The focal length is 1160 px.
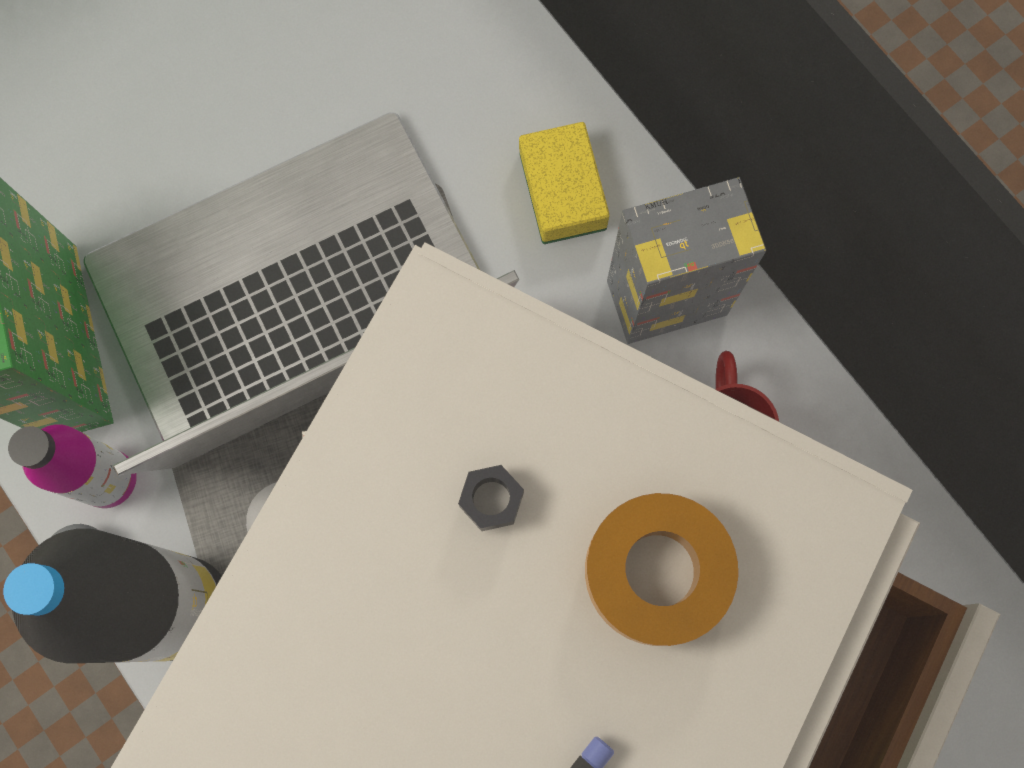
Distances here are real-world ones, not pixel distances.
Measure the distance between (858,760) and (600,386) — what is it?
28.3cm

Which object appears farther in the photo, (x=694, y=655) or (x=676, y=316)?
(x=676, y=316)

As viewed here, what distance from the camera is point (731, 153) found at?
4.079ft

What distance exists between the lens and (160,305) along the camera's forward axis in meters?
1.04

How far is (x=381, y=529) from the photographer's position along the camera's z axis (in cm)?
52.3

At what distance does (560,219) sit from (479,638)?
0.58m

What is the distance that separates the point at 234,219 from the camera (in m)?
1.06

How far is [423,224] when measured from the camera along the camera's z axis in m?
1.06

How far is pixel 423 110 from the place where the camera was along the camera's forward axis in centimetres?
109.8

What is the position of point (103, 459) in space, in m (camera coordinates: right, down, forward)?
(-0.331, 0.061, 0.942)

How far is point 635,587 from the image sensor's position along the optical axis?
51.6 centimetres

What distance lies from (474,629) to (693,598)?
0.10m

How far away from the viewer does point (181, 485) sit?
3.339 ft

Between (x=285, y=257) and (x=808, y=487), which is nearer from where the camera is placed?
(x=808, y=487)

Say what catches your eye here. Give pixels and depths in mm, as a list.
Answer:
- nut (484, 478): 514 mm

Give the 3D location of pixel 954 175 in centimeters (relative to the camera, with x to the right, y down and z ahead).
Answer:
(34.6, -16.3, 91.1)

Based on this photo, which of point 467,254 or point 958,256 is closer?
point 958,256

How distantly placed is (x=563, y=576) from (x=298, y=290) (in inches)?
23.31
